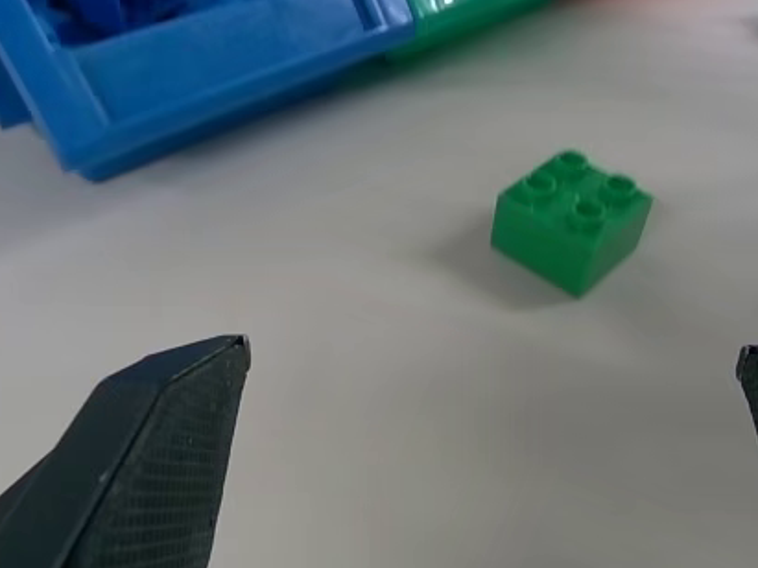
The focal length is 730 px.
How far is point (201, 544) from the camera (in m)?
0.082
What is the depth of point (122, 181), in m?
0.224
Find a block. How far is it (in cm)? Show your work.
Pixel: (568, 220)
Endpoints: (514, 185), (630, 254)
Apparent span = √((630 - 514)² + (254 - 185)²) = 135 px
Real span ≈ 3.9 cm
Depth = focal length · real span / apparent span = 730 · 3.9 / 135 = 21.1 cm
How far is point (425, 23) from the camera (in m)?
0.253
